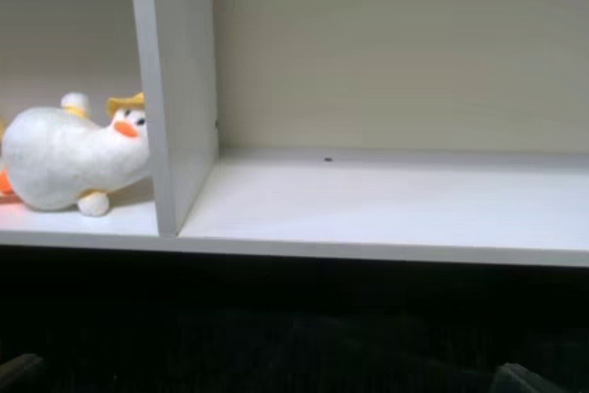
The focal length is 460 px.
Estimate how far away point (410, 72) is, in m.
0.42
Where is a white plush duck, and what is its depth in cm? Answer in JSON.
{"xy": [76, 159], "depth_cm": 32.1}
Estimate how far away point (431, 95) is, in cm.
42.4
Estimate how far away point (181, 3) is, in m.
0.31
